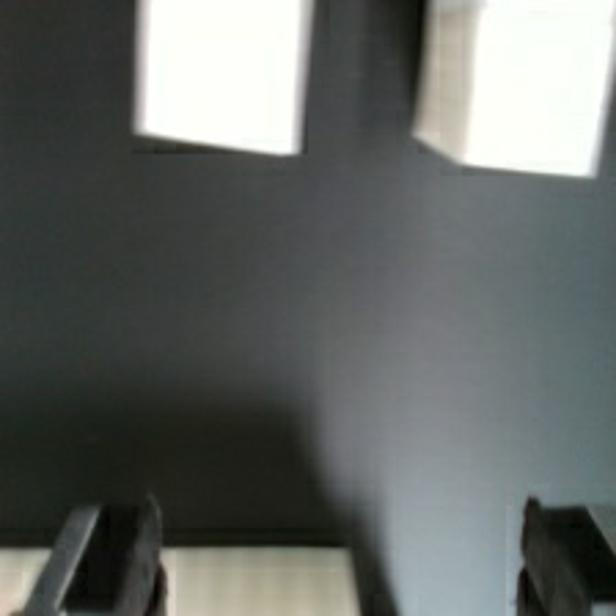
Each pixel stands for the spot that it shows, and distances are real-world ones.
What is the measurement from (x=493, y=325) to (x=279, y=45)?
8.8 cm

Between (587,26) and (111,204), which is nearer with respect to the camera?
(587,26)

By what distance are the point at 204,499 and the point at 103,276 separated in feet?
0.16

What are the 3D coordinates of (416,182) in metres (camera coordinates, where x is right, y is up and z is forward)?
(0.030, 0.020, 0.125)

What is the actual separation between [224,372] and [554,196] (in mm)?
103

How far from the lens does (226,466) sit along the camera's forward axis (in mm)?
136

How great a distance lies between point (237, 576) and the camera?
13.4 centimetres

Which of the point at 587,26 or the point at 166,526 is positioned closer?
the point at 587,26

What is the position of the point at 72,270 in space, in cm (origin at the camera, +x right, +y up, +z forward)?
(-6.6, 0.5, 12.0)

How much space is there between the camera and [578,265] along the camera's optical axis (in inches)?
5.34

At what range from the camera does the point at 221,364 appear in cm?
13.0

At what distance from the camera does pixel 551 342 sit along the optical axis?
0.14m

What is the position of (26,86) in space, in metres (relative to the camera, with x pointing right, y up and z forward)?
(-0.072, 0.031, 0.110)

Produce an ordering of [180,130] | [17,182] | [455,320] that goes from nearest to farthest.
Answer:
[180,130]
[17,182]
[455,320]

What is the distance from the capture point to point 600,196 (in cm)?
13.2

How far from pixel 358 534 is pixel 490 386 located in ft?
0.17

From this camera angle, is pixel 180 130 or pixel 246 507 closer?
pixel 180 130

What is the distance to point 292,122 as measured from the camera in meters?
0.09

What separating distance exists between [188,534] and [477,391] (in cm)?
9.6

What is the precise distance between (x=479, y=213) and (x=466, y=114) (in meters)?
0.04

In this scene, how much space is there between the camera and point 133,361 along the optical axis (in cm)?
12.7

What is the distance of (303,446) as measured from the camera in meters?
0.14

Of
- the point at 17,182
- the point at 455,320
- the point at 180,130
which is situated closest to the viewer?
the point at 180,130
